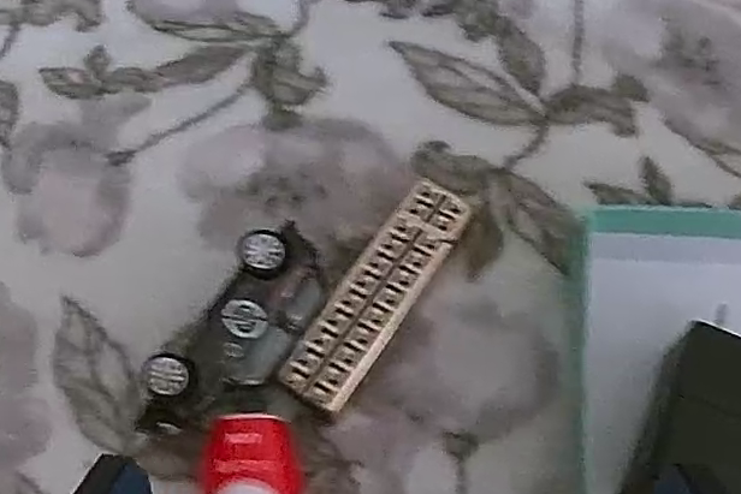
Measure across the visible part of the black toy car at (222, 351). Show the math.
True span ~ 6.8 cm
Edges: (159, 433), (308, 241)
Span in pixels = sqrt((308 - 159)**2 + (433 - 241)**2) = 243 px
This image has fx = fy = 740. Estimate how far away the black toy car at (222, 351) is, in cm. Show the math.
Distance = focal length * true span / span in pixels = 740 * 6.8 / 243 = 20.7 cm
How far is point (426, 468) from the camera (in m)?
0.21
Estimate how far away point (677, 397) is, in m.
0.19
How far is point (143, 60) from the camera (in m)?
0.27
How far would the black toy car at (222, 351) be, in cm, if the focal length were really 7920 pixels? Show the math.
Distance = focal length * true span / span in pixels = 7920 * 6.8 / 243 = 221.6 cm
